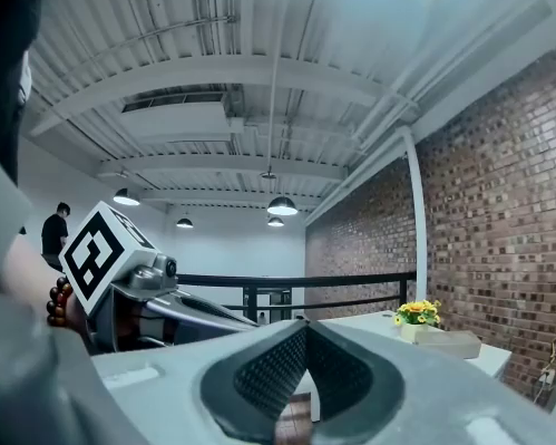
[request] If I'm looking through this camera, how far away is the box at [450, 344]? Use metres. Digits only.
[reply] 0.29
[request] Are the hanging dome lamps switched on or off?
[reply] Switched on
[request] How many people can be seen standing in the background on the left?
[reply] One
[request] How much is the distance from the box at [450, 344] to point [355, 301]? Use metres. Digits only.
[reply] 0.98
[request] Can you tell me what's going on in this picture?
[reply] A wide-angle view past dark gripper jaws shows an indoor space with a brick wall, a white beamed ceiling, hanging lamps, yellow flowers on a white surface, and another device bearing a black-and-white marker cube.
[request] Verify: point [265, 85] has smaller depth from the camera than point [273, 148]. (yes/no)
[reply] Yes
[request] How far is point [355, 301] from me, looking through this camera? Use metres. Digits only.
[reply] 1.23
